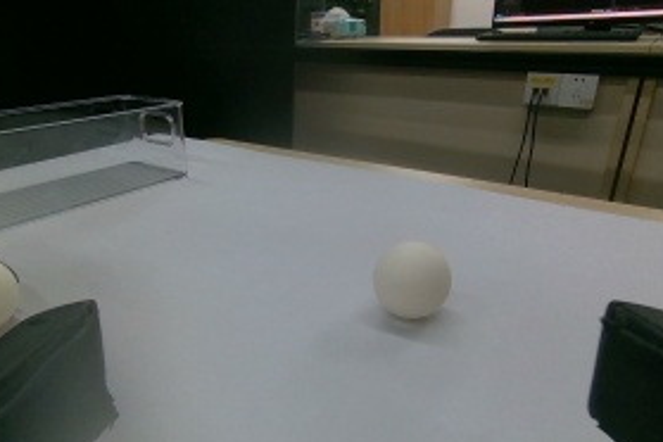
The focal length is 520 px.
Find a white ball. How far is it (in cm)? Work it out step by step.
Location: (412, 269)
Edge pixels: (374, 280), (450, 280)
Apparent span = 450 − 374 = 76 px
Actual span ≈ 3.7 cm
Depth = focal length × actual span ÷ apparent span = 520 × 3.7 ÷ 76 = 25.3 cm
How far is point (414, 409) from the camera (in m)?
0.211
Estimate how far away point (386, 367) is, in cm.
23.7
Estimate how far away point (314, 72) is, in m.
1.810
